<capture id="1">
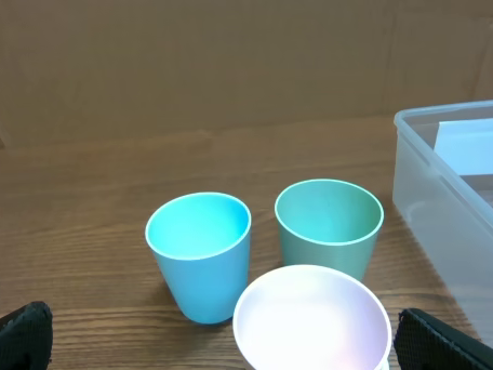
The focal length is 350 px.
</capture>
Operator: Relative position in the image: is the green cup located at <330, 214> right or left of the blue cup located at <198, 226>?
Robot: right
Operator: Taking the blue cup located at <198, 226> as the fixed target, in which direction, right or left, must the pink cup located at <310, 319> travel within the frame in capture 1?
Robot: left
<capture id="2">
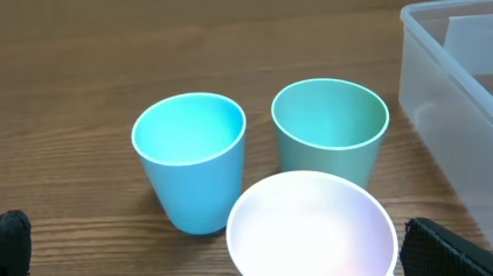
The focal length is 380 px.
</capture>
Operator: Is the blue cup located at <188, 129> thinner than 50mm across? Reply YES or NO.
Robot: NO.
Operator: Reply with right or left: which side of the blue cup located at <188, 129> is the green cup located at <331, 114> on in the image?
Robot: right
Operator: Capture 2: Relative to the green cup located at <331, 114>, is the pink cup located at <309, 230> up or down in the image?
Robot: down
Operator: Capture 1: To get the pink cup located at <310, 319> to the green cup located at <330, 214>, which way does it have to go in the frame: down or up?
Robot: up
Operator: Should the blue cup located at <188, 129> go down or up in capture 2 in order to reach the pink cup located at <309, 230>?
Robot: down
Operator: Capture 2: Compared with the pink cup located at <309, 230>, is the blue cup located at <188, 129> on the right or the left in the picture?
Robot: left
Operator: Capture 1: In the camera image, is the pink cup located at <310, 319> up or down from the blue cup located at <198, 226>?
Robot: down
